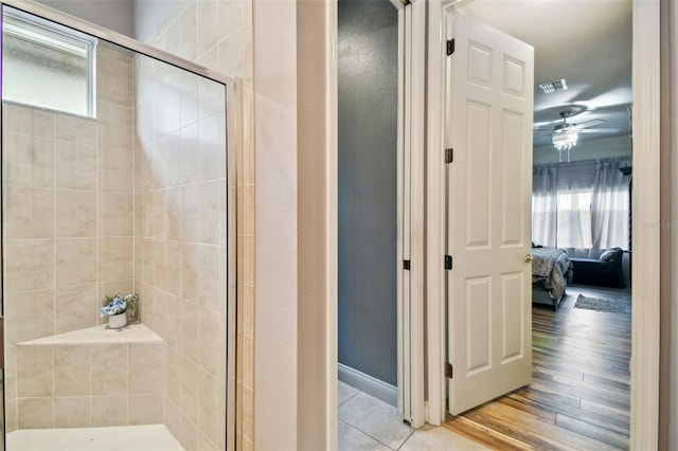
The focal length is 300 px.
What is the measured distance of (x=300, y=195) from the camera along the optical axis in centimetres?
110

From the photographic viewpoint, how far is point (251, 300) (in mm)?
1185

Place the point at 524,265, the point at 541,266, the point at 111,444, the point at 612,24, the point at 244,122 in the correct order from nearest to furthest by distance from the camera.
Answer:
the point at 244,122 → the point at 111,444 → the point at 524,265 → the point at 612,24 → the point at 541,266

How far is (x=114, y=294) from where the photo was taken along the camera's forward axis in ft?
6.62

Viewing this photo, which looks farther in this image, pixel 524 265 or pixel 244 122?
pixel 524 265

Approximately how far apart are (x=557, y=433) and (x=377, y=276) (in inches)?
51.4

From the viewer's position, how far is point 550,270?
4188mm

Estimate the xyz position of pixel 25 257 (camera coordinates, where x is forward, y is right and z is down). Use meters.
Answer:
(1.72, -1.78, 0.18)

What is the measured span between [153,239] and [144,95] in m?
0.93

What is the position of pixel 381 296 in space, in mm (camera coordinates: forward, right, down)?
(2004, 283, 472)

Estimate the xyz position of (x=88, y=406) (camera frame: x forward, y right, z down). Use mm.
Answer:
(1735, -1432, 1032)

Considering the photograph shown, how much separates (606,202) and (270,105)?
7.61 metres

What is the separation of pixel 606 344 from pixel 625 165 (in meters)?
4.78

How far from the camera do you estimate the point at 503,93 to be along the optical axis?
2000 mm

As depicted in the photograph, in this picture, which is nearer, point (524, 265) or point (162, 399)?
point (162, 399)

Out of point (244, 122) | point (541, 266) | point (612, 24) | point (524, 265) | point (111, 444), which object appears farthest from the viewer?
point (541, 266)

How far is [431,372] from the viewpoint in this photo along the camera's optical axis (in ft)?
5.73

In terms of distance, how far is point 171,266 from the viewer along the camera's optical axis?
67.8 inches

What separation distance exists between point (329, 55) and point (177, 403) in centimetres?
186

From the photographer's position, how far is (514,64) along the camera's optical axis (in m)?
2.06

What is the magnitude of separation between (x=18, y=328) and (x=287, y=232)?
178 cm

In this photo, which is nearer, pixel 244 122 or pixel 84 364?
pixel 244 122

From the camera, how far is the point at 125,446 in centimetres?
164
